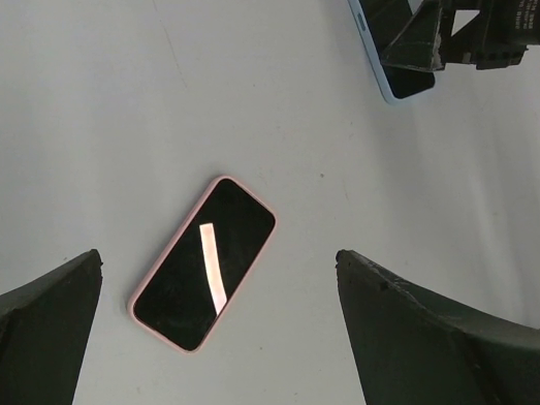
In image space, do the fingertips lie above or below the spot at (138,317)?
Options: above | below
above
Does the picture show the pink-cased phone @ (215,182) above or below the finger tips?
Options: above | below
above
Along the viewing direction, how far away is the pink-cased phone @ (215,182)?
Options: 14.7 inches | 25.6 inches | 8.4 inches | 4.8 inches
14.7 inches
